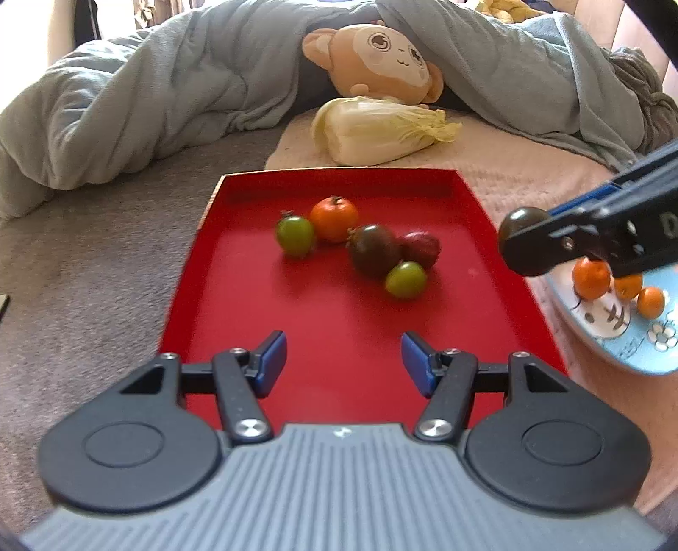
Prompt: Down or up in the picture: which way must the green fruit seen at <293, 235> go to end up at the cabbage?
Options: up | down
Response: up

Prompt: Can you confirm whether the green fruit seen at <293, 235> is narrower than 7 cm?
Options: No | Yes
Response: Yes

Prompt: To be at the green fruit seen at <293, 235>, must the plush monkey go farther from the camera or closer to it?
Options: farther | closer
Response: closer

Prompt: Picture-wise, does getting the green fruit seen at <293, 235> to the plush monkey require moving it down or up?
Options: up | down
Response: up

